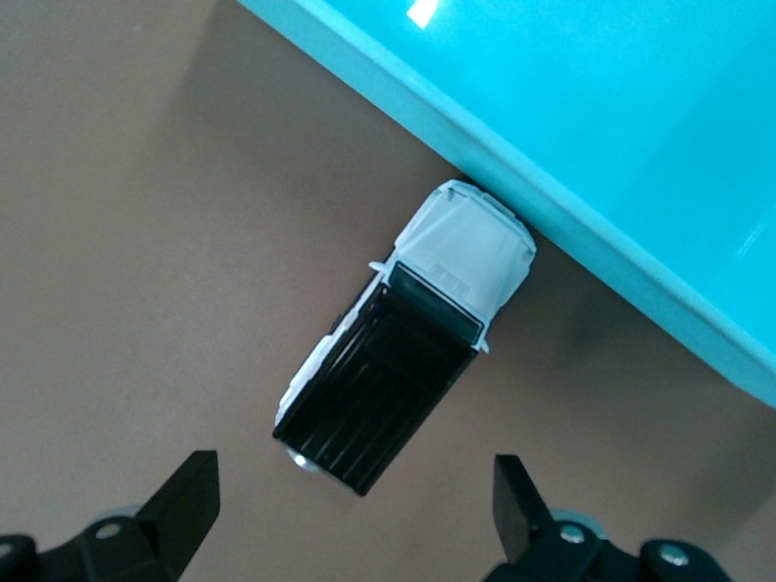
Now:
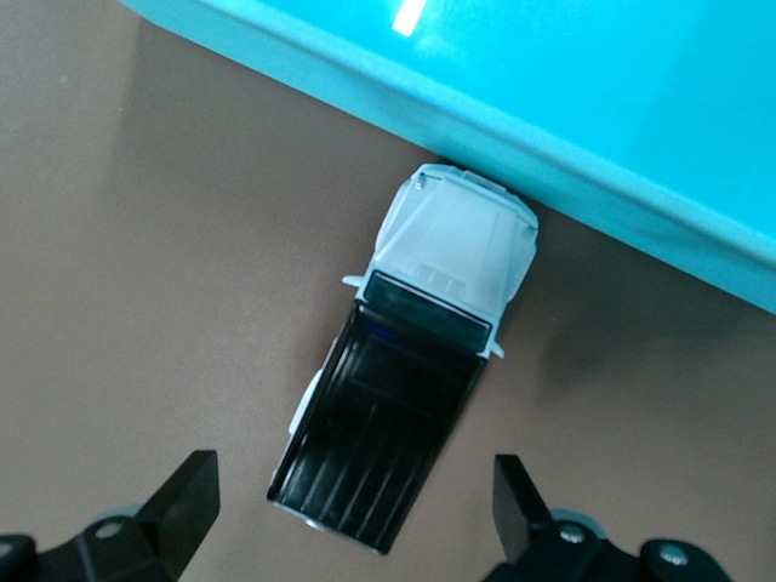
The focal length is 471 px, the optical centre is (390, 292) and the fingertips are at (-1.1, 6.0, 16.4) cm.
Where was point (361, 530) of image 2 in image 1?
[348, 473]
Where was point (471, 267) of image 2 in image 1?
[476, 274]
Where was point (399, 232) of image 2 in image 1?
[423, 233]
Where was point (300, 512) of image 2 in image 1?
[298, 451]
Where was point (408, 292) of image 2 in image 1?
[421, 285]
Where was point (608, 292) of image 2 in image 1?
[578, 316]
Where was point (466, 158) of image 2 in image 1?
[486, 181]
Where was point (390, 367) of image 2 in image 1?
[400, 343]
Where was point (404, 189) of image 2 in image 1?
[433, 198]
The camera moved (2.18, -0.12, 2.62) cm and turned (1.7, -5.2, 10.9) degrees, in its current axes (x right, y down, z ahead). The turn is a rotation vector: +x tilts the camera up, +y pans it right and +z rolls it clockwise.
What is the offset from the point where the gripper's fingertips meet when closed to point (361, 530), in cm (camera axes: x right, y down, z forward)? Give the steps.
Same point in image 1: (348, 473)
Lens distortion: small
Without the rotation = (348, 473) rotated by (-1.7, 5.2, -10.9) degrees = (427, 490)
Shift in x = 427 − 361 = 66 px
Pixels from centre = 427 − 390 = 37 px
Depth = (focal length × move right − pixels from centre × move ahead) ÷ shift = (471 × 2.18 − 37 × 2.62) ÷ 66 = (1026.78 − 96.94) ÷ 66 = 929.84 ÷ 66 = 14.1 cm
Right of the camera = (x − centre x) × depth ÷ focal length = (361 − 390) × 14.1 ÷ 471 = -0.9 cm
Down from the camera = (y − centre y) × depth ÷ focal length = (530 − 292) × 14.1 ÷ 471 = 7.1 cm
From the fingertips = (right, down, depth) − fingertips = (-0.9, 7.1, 14.1) − (-1.1, 6.0, 16.4) = (0.2, 1.1, -2.3) cm
Is that point where the fingertips would close? yes
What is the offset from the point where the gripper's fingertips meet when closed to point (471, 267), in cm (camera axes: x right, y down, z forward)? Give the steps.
Same point in image 1: (476, 274)
Lens distortion: small
Without the rotation = (476, 274) rotated by (-1.7, 5.2, -10.9) degrees = (517, 267)
Shift in x = 517 − 471 = 46 px
Pixels from centre = 517 − 390 = 127 px
Depth = (focal length × move right − pixels from centre × move ahead) ÷ shift = (471 × 2.18 − 127 × 2.62) ÷ 46 = (1026.78 − 332.74) ÷ 46 = 694.04 ÷ 46 = 15.1 cm
Right of the camera = (x − centre x) × depth ÷ focal length = (471 − 390) × 15.1 ÷ 471 = 2.6 cm
Down from the camera = (y − centre y) × depth ÷ focal length = (267 − 292) × 15.1 ÷ 471 = -0.8 cm
From the fingertips = (right, down, depth) − fingertips = (2.6, -0.8, 15.1) − (-1.1, 6.0, 16.4) = (3.7, -6.8, -1.3) cm
Is that point where the fingertips would close? no
